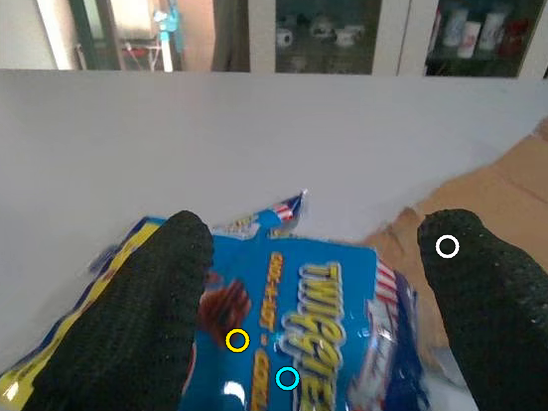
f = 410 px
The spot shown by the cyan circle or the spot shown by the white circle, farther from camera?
the spot shown by the cyan circle

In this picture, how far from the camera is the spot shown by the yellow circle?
0.157 metres

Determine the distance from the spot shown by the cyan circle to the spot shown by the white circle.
0.084 metres

